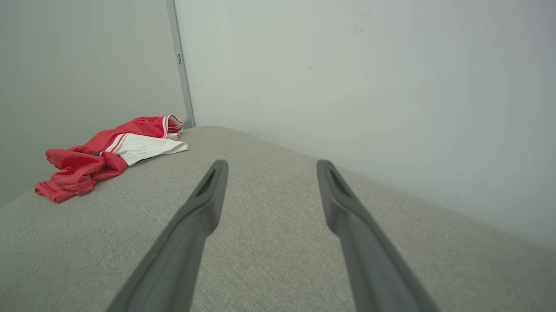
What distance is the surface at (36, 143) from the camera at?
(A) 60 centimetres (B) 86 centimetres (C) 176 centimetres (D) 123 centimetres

(A)

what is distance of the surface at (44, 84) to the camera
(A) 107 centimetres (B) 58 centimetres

(B)

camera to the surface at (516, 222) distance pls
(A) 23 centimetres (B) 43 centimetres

(B)

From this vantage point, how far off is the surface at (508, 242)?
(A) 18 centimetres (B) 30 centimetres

(B)

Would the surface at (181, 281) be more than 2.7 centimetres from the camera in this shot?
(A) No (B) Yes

(B)

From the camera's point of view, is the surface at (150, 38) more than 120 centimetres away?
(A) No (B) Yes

(A)

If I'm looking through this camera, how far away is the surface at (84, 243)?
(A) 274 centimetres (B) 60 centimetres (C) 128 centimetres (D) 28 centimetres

(D)

